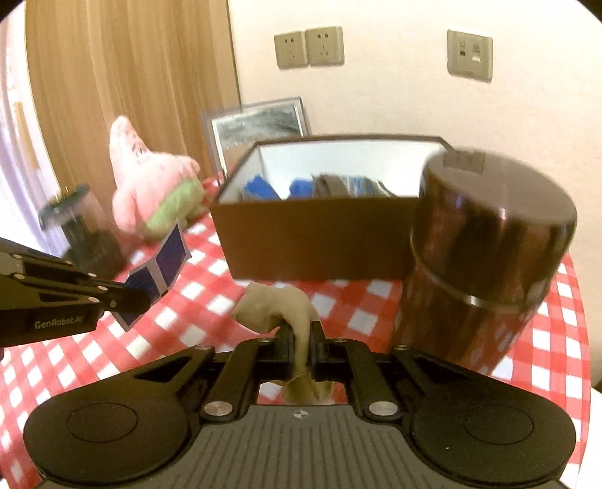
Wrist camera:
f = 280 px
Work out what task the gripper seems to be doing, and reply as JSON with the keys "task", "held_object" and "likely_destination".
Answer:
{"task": "sorting or putting away socks", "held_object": "beige sock-like cloth", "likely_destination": "open brown box"}
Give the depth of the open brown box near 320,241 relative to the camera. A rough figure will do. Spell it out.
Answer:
Three hundred four millimetres
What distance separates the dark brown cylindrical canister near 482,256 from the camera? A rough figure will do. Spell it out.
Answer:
One hundred sixteen millimetres
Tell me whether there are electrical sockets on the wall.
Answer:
Yes, there are.
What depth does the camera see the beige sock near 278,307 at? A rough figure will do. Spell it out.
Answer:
One hundred twenty-seven millimetres
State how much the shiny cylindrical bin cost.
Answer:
Can't tell from the photo.
